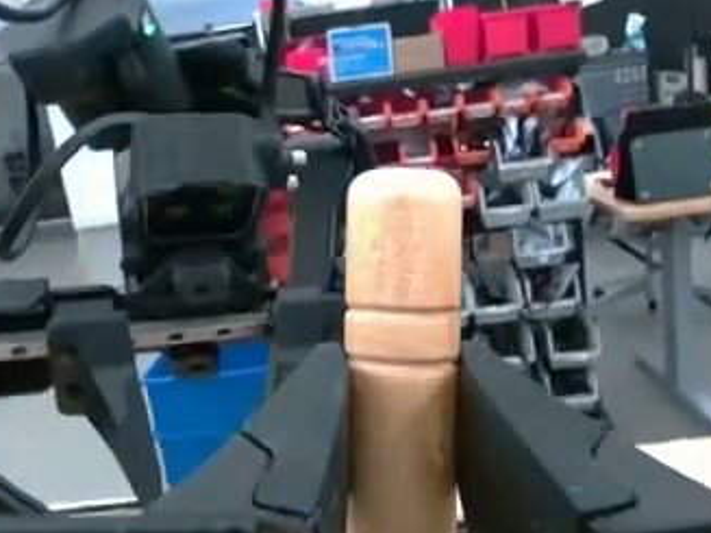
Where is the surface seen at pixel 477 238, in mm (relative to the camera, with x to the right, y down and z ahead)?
(371, -88, 2175)

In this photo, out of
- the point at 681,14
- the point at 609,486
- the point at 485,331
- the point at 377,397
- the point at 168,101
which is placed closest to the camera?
the point at 609,486

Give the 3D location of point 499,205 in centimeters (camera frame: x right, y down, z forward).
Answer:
(42.1, -18.1, 209.2)

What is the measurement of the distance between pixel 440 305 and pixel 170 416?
7.507 feet

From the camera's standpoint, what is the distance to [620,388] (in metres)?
2.653

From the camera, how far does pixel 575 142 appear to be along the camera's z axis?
6.831ft

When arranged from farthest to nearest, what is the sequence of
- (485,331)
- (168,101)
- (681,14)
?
1. (681,14)
2. (485,331)
3. (168,101)

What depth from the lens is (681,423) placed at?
2.377 m

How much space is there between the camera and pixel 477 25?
2.017 m

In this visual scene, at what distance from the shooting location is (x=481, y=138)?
6.865 feet

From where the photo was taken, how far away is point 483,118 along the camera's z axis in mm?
2051

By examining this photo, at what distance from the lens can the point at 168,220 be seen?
0.892 ft

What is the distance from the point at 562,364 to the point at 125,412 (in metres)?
2.052

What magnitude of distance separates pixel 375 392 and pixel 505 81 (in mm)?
2074

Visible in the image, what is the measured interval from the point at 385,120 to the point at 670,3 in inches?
135.85

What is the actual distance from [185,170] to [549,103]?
1.929 metres

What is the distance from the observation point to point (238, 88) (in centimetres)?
35.6

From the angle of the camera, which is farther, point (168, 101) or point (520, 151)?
point (520, 151)

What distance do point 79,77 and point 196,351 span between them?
12.4cm

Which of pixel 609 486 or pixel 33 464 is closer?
pixel 609 486

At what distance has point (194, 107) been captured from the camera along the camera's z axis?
331 mm

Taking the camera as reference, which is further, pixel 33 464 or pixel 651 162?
pixel 33 464

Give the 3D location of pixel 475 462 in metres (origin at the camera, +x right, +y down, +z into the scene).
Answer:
(0.015, 0.024, 0.087)
